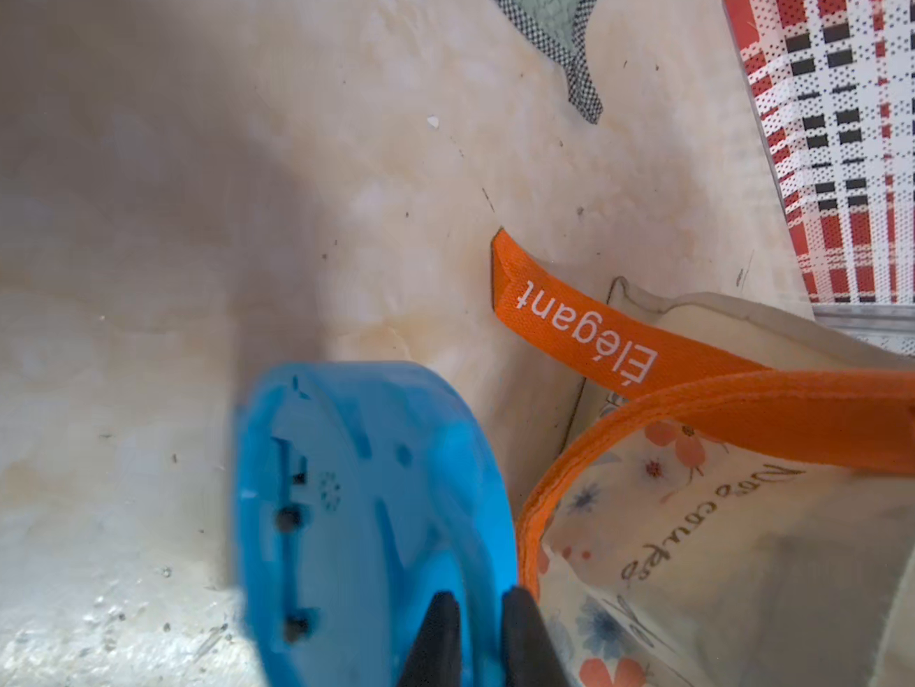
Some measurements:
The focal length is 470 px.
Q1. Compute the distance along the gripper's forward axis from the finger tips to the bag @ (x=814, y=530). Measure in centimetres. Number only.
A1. 5.0

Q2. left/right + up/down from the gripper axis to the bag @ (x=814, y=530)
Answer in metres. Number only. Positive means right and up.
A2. (+0.110, -0.032)

